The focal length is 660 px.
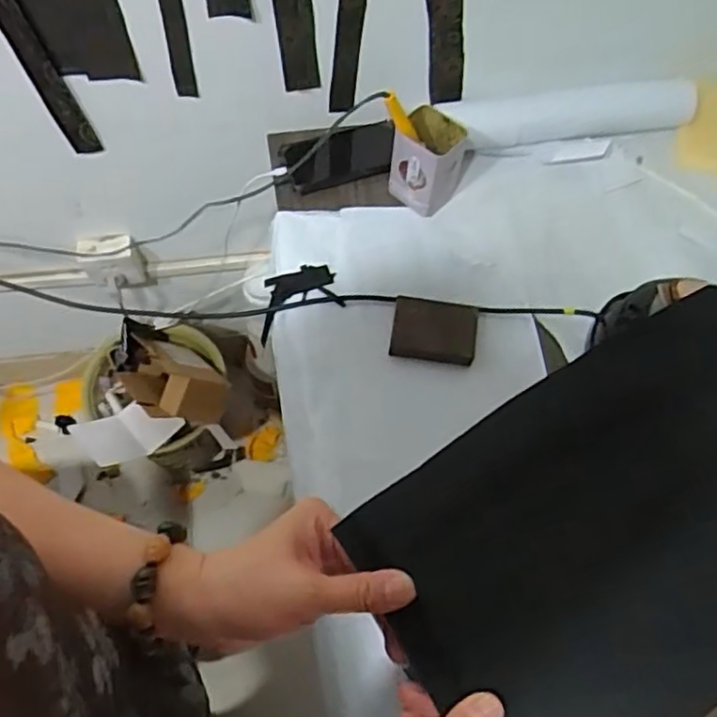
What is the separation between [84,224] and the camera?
1.037 m

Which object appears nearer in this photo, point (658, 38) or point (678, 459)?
point (678, 459)

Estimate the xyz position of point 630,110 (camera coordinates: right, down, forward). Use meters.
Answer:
(0.366, -0.334, 0.895)

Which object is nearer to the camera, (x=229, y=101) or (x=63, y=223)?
(x=229, y=101)

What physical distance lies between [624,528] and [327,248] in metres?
0.538

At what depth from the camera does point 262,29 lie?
30.71 inches

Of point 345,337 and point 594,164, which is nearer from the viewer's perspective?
point 345,337

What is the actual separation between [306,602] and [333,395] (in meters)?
0.432

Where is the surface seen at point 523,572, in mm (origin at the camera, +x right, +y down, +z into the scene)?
(92, 119, 370)

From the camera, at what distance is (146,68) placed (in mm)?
816

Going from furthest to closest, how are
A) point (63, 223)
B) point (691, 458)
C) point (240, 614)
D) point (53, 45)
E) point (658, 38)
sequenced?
point (63, 223), point (658, 38), point (53, 45), point (691, 458), point (240, 614)

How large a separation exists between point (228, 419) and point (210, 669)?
506mm

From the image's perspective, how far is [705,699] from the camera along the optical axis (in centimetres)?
33.4

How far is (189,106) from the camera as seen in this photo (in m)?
0.878

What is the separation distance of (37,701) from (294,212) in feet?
2.295

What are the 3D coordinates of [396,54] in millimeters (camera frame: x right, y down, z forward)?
(48, -385, 840)

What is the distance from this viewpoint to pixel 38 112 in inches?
33.44

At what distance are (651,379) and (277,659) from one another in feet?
3.444

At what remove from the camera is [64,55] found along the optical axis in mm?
795

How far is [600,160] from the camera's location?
89.3cm

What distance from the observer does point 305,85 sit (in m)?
0.868

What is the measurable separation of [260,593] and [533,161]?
29.23 inches

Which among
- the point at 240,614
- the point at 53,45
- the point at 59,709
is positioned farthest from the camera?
the point at 53,45
